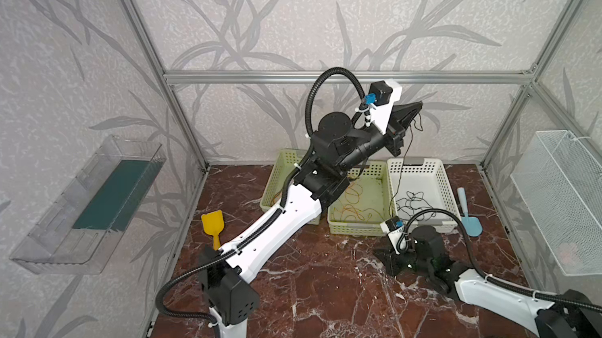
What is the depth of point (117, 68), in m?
0.791
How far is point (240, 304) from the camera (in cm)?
48.0
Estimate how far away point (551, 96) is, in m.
0.912
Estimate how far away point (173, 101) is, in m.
1.007
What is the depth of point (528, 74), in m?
0.954
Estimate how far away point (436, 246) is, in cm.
67.2
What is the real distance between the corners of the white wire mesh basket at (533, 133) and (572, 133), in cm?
9.5
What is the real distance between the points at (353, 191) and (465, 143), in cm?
51.2
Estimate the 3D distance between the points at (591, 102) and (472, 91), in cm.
33.7
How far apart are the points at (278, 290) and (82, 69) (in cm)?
74.3
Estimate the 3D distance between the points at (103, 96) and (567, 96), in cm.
126.4
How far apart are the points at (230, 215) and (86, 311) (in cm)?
47.0
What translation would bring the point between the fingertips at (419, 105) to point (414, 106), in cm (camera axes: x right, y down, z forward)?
-1.4, 0.6, -1.4
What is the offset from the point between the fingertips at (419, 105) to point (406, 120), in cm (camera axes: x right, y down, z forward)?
-2.5, 2.9, 0.6
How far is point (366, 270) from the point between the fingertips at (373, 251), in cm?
10.5
